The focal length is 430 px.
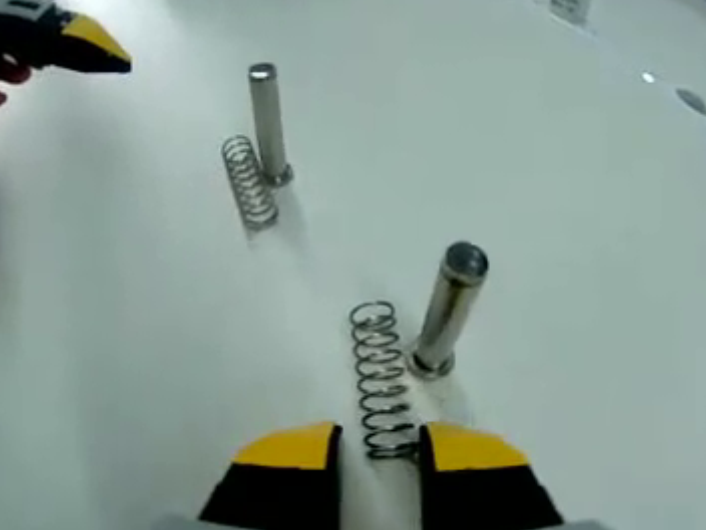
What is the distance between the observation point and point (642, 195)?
0.634 ft

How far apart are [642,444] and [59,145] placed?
0.343 meters

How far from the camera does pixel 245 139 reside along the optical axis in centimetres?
19.4

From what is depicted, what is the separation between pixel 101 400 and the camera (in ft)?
0.425

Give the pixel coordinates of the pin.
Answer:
(450, 304)

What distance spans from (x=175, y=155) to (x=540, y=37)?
31.9cm

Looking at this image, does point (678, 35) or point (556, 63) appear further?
point (678, 35)

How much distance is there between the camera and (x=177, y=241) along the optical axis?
0.173 m

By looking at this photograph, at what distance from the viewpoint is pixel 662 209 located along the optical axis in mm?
187

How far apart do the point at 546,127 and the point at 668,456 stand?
0.193 meters

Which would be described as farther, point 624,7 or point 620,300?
point 624,7

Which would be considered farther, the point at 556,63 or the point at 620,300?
the point at 556,63

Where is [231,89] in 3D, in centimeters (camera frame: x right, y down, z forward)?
(-8.0, -11.1, 24.7)

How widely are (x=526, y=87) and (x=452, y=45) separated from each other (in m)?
0.073

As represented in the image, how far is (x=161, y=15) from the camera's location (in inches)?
13.70

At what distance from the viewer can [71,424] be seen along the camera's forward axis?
4.82 inches

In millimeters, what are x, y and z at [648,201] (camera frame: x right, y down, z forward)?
(163, -32, 190)

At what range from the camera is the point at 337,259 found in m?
0.168
